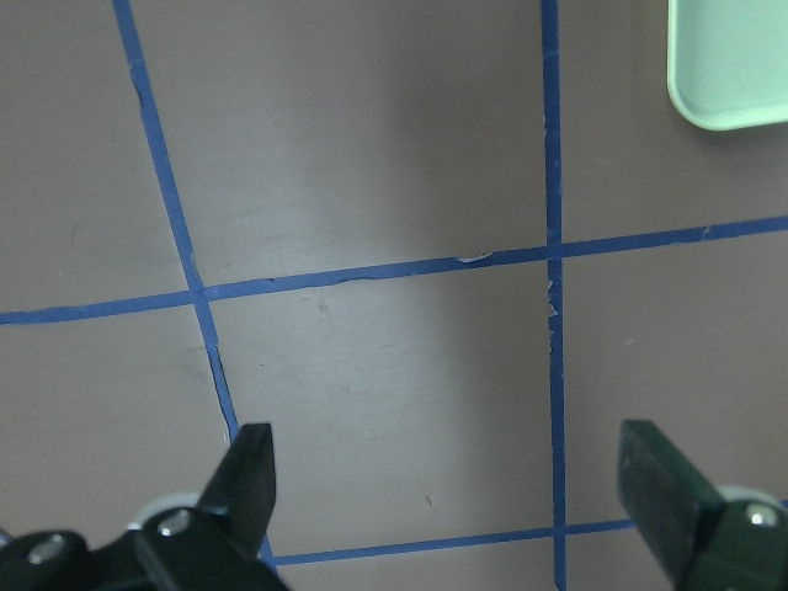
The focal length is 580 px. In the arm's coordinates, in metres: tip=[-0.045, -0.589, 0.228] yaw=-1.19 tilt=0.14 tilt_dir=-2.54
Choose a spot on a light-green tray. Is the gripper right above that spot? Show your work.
Light-green tray: at (727, 43)
Where the gripper would land: (417, 233)
Error right in the picture ≈ 0.182 m
Error up in the picture ≈ 0.111 m
Picture right, in the arm's axes = (cos(yaw), sin(yaw)) = (cos(-1.19), sin(-1.19)) = (0.372, -0.928)
Picture up, in the arm's axes = (-sin(yaw), cos(yaw)) = (0.928, 0.372)
Move = error right · picture right + error up · picture up = 0.182 · (0.372, -0.928) + 0.111 · (0.928, 0.372) = (0.171, -0.128) m
Target = tip + move = (-0.045, -0.589) + (0.171, -0.128) = (0.126, -0.717) m
Distance to move = √(0.171² + (-0.128)²) = 0.214 m
Lined up (within 0.02 m)? 0.214 ≥ 0.02, so no
